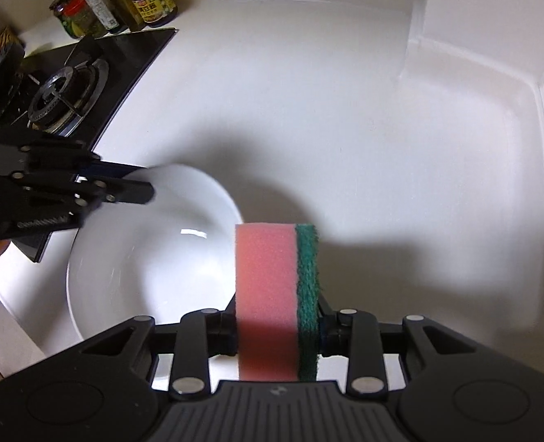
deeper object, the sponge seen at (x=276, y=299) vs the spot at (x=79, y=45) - The spot at (x=79, y=45).
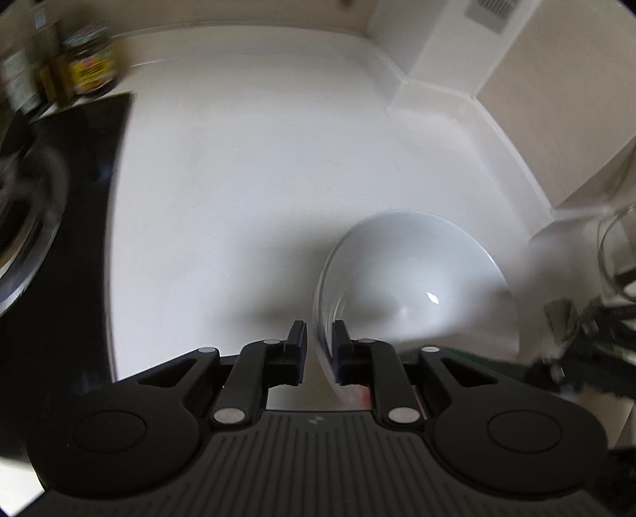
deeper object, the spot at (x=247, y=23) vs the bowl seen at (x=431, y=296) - The spot at (x=247, y=23).
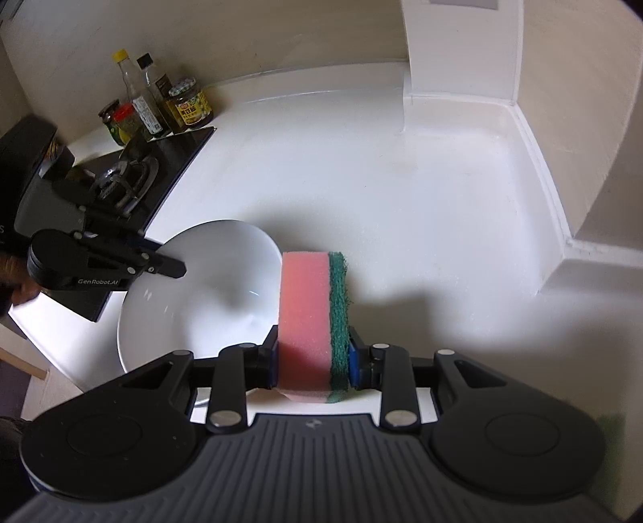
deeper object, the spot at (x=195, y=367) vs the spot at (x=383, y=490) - The spot at (x=195, y=367).
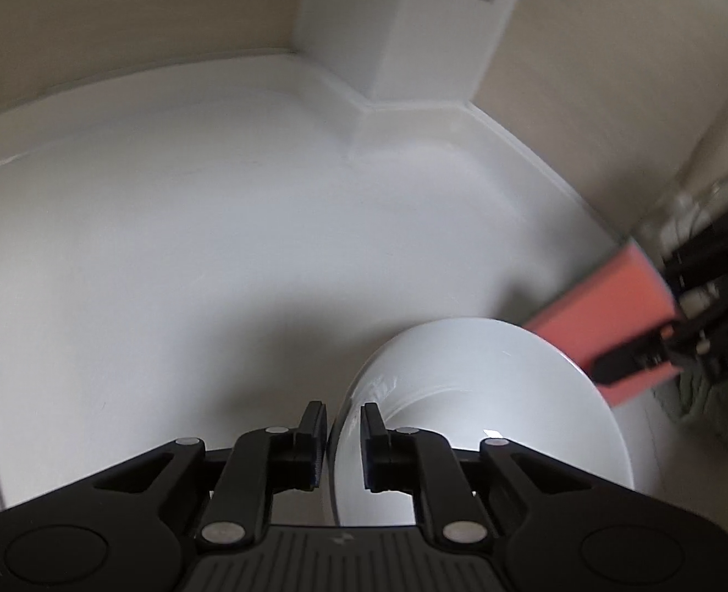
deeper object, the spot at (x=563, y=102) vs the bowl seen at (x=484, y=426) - The spot at (x=563, y=102).
